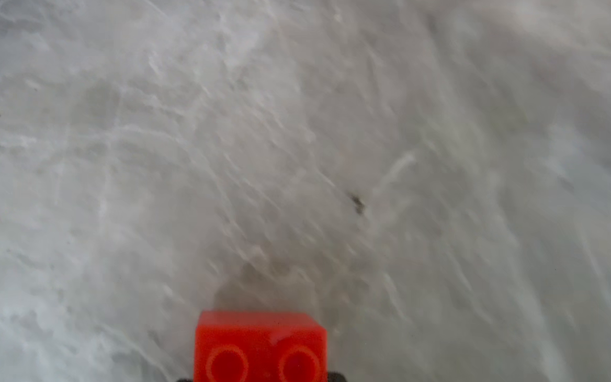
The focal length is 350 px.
[request] Depth of point (135, 78) from the viewer? Answer in metres.
[reply] 0.107
[request] Distance of point (7, 31) from the lens? Answer in metres.
[reply] 0.098
[request] Next, the distance between point (548, 120) and point (532, 268). Answer in metres.
[reply] 0.051
[request] How far into the scene is point (547, 220), counting from the camera? Answer in metres.
[reply] 0.141
